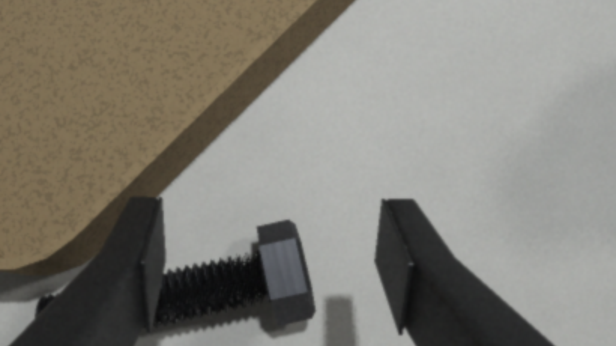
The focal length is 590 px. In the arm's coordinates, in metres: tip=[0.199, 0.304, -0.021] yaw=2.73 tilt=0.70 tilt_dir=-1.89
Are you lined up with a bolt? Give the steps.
Bolt: pixel (239, 282)
Where the gripper would land if lowered vertically: (274, 246)
Gap right in the picture ~ -0.010 m
Gap up in the picture ~ -0.010 m
Picture right, in the arm's axes = (cos(yaw), sin(yaw)) = (cos(2.73), sin(2.73)) = (-0.916, 0.400)
Picture up, in the arm's axes = (-sin(yaw), cos(yaw)) = (-0.400, -0.916)
Move = gap right * picture right + gap up * picture up = -0.010 * (-0.916, 0.400) + (-0.010) * (-0.400, -0.916) = (0.013, 0.005) m
Target = tip + move = (0.199, 0.304) + (0.013, 0.005) = (0.212, 0.309) m
Distance to move = sqrt(0.013**2 + 0.005**2) = 0.014 m
Lined up (within 0.02 m)? 0.014 < 0.02, so yes
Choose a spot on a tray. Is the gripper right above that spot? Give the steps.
Tray: pixel (90, 24)
Where the gripper would land if lowered vertically: (274, 246)
Gap right in the picture ~ -0.064 m
Gap up in the picture ~ 0.079 m
Picture right, in the arm's axes = (cos(yaw), sin(yaw)) = (cos(2.73), sin(2.73)) = (-0.916, 0.400)
Picture up, in the arm's axes = (-sin(yaw), cos(yaw)) = (-0.400, -0.916)
Move = gap right * picture right + gap up * picture up = -0.064 * (-0.916, 0.400) + 0.079 * (-0.400, -0.916) = (0.027, -0.098) m
Target = tip + move = (0.199, 0.304) + (0.027, -0.098) = (0.226, 0.206) m
Distance to move = sqrt(0.027**2 + (-0.098)**2) = 0.102 m
Lined up (within 0.02 m)? 0.102 >= 0.02, so no
